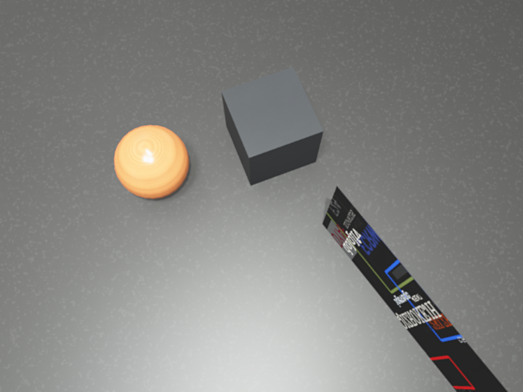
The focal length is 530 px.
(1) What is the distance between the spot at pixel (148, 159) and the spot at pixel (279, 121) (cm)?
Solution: 6.9cm
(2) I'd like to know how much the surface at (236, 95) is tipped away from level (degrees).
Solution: 0 deg
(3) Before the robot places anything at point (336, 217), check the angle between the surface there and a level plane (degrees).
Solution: 90 deg
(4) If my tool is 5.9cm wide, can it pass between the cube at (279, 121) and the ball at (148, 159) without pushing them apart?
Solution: No
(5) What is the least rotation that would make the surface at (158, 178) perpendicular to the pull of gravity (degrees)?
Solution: 52 deg
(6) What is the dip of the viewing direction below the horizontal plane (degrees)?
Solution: 71 deg
